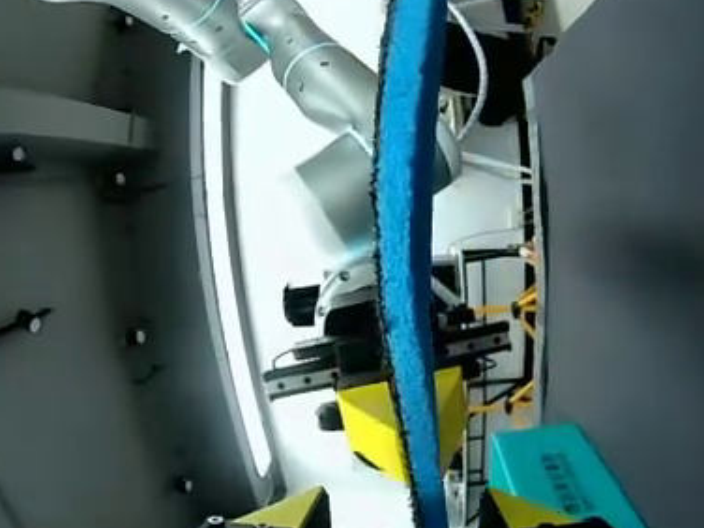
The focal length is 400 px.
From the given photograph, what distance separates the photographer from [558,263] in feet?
2.197

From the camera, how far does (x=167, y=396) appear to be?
3.086 meters

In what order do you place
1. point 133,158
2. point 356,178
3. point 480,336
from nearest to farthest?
point 480,336 < point 356,178 < point 133,158

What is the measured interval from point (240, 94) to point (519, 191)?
8.075ft

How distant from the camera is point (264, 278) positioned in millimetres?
3324

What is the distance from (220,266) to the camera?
299.9 centimetres

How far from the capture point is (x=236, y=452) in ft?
10.370

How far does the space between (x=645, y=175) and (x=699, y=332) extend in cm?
19.4

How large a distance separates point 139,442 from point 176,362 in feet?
2.495

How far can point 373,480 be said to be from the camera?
334.4 centimetres

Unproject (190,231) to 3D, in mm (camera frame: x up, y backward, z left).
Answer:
(303, -2994, 1296)

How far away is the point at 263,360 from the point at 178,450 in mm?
1187

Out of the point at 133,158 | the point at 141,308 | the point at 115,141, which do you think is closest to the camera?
the point at 115,141

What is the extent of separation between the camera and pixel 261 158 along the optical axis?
125.94 inches

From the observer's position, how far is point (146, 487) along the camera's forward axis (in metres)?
2.535

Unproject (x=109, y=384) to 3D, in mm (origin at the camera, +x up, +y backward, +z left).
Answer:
(-797, -2504, 1877)

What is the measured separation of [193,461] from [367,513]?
1.694 meters

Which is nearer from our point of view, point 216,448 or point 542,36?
point 542,36

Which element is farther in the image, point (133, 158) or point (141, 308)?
point (141, 308)

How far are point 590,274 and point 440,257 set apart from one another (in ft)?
7.672

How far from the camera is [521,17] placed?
2669 millimetres

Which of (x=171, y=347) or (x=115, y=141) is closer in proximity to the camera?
(x=115, y=141)

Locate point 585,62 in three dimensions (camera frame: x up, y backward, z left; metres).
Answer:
(0.327, -0.470, -0.329)
